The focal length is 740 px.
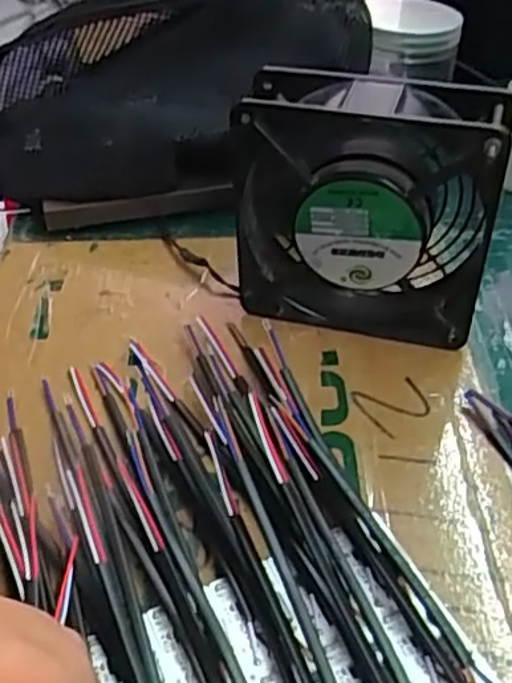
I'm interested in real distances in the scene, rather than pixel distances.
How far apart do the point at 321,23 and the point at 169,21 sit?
9.9 cm

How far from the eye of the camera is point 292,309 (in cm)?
39.9

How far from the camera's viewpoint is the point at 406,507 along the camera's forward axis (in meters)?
0.312

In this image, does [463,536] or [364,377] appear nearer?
[463,536]

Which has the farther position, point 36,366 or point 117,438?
point 36,366

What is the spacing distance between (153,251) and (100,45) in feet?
0.515

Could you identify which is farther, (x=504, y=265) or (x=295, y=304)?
(x=504, y=265)

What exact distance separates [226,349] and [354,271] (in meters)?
0.077

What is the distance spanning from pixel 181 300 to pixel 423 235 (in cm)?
14.2

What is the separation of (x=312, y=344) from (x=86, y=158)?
21.1cm

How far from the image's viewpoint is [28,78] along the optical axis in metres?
0.519

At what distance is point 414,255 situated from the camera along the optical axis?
346mm

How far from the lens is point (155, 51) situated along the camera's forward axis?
1.661ft

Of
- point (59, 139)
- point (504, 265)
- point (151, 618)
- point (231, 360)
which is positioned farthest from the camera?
point (59, 139)

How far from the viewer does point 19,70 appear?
515 mm

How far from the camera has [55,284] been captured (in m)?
0.426

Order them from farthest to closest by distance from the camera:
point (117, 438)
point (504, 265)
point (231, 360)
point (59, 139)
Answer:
point (59, 139)
point (504, 265)
point (231, 360)
point (117, 438)

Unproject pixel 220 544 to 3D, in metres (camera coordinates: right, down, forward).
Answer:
(-0.014, 0.082, 0.297)

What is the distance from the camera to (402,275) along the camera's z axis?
35.5 centimetres

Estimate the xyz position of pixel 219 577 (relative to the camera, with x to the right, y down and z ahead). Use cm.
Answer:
(-1.4, 9.3, 28.8)

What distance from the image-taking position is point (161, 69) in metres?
0.515

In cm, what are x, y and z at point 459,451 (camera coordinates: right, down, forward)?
(9.2, 5.0, 33.2)

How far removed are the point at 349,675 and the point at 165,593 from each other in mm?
75
